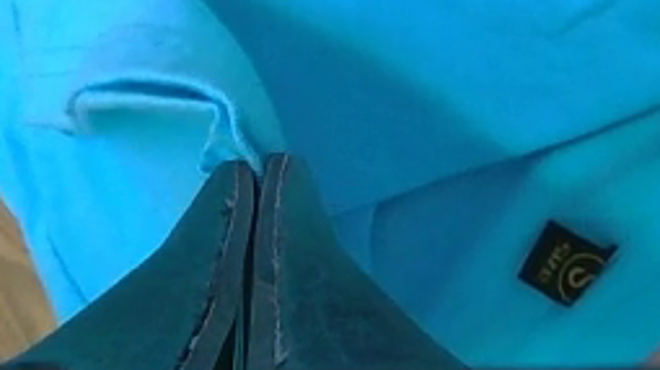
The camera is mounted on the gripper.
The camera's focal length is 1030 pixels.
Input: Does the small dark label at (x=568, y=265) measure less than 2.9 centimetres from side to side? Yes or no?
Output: yes
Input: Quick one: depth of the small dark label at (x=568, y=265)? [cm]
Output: 23.8 centimetres
